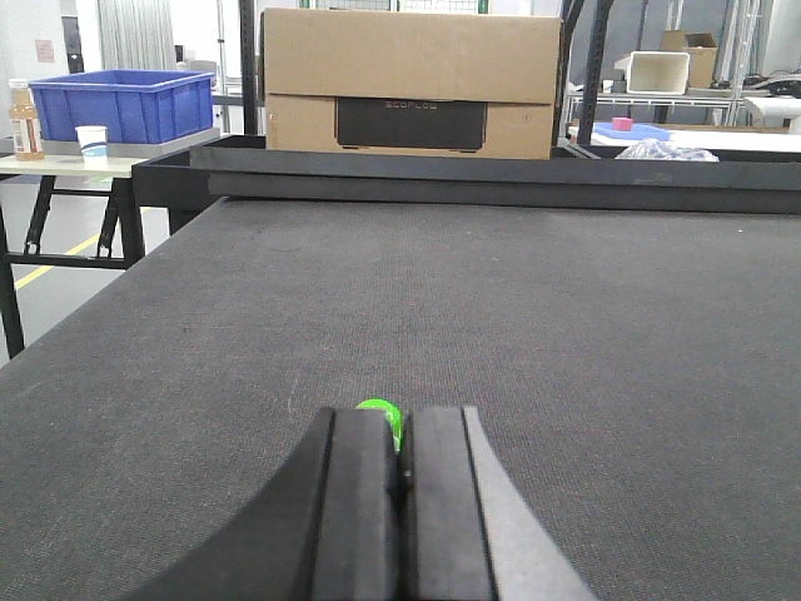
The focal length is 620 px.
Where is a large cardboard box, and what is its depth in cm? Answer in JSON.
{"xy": [411, 85], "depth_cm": 94.1}
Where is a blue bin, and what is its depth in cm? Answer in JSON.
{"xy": [123, 105], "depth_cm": 143.2}
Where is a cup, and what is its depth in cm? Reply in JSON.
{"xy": [90, 140], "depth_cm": 137.3}
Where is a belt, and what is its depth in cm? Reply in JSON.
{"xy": [501, 326], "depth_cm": 55.2}
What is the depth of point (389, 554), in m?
0.076
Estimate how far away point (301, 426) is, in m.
0.398
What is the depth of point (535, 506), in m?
0.335
